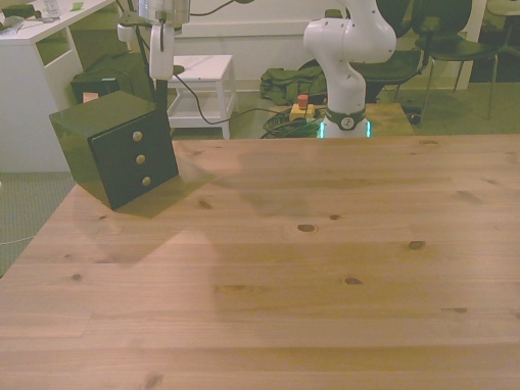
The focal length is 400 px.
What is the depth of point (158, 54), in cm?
62.1
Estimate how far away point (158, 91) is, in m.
0.734
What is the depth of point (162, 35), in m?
0.604
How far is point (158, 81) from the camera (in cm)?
72.1
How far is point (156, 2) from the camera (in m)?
0.633
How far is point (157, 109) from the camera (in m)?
0.758
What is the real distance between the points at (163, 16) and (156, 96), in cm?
16.3
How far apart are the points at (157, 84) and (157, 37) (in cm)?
12.6
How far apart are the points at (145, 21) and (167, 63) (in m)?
0.109
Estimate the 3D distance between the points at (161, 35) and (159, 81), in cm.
13.2
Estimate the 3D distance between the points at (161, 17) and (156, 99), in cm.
17.6
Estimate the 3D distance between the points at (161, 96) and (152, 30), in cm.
15.3
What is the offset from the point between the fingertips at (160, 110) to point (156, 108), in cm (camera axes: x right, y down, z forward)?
-0.4, -0.2, -1.3
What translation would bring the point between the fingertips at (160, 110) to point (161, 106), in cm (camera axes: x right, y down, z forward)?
0.6, -0.6, -1.3
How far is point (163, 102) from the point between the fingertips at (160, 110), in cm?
2.5
